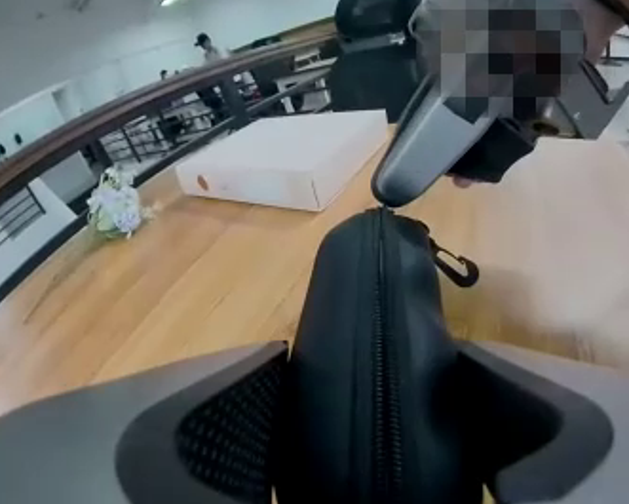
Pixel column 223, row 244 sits 14.6 inches from the camera.
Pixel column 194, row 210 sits 18.8 inches from the camera.
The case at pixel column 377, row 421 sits 3.2 inches from the camera.
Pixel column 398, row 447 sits 2.9 inches from the camera.
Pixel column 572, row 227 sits 8.2 inches from the camera.
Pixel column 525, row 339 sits 6.5 inches from the camera.
